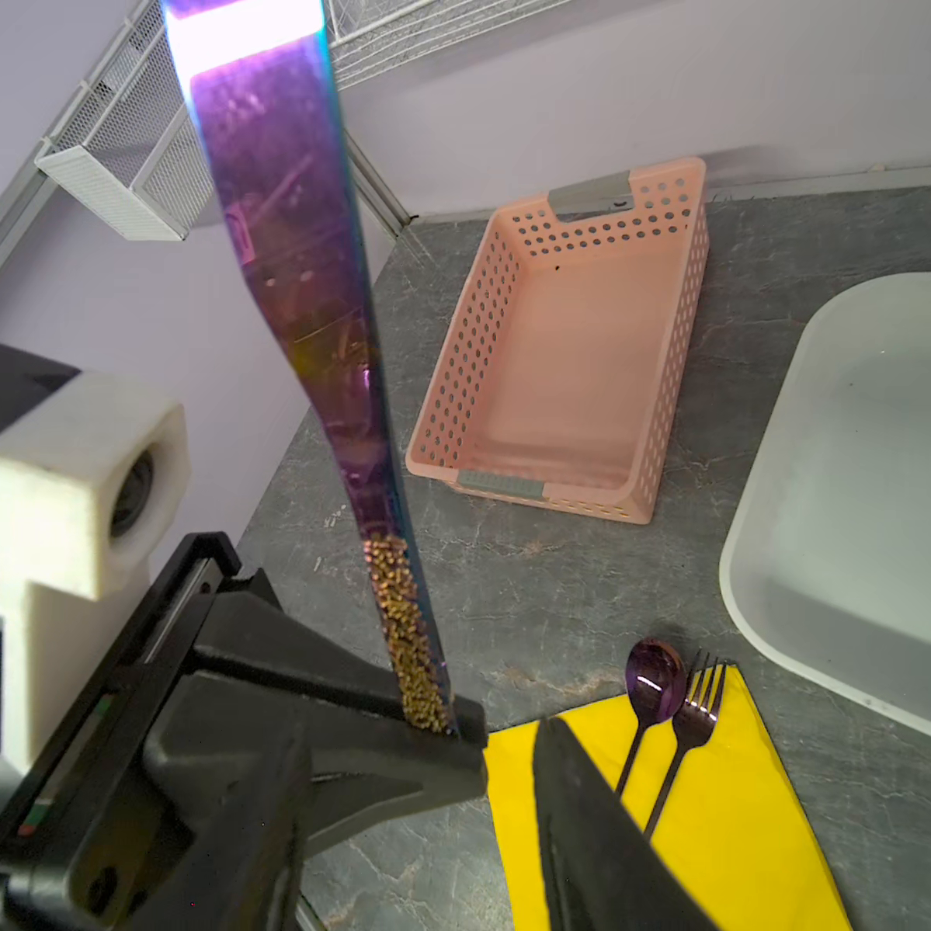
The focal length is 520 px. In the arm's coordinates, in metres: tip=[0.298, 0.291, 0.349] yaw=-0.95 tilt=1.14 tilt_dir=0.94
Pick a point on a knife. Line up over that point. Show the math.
Knife: pixel (289, 241)
Spot straight below the gripper: (714, 786)
Gap right in the picture ≈ 0.020 m (as if seen from straight overhead; perspective puts the point's pixel left of the landing spot)
Gap up in the picture ≈ 0.052 m
Picture right, in the arm's axes = (cos(yaw), sin(yaw)) = (cos(-0.95), sin(-0.95)) = (0.582, -0.813)
Picture up, in the arm's axes = (-sin(yaw), cos(yaw)) = (0.813, 0.582)
Move = gap right · picture right + gap up · picture up = 0.020 · (0.582, -0.813) + 0.052 · (0.813, 0.582) = (0.054, 0.014) m
Target = tip + move = (0.298, 0.291) + (0.054, 0.014) = (0.352, 0.305) m
Length of the move = √(0.054² + 0.014²) = 0.056 m
Lined up already (within 0.02 m)? 0.056 ≥ 0.02, so no
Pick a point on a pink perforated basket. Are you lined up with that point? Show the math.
Pink perforated basket: pixel (675, 323)
Spot straight below the gripper: (714, 786)
Gap right in the picture ≈ 0.065 m (as if seen from straight overhead; perspective puts the point's pixel left of the landing spot)
Gap up in the picture ≈ 0.282 m
Picture right, in the arm's axes = (cos(yaw), sin(yaw)) = (cos(-0.95), sin(-0.95)) = (0.582, -0.813)
Picture up, in the arm's axes = (-sin(yaw), cos(yaw)) = (0.813, 0.582)
Move = gap right · picture right + gap up · picture up = 0.065 · (0.582, -0.813) + 0.282 · (0.813, 0.582) = (0.267, 0.111) m
Target = tip + move = (0.298, 0.291) + (0.267, 0.111) = (0.565, 0.402) m
Length of the move = √(0.267² + 0.111²) = 0.289 m
Lined up (within 0.02 m)? 0.289 ≥ 0.02, so no
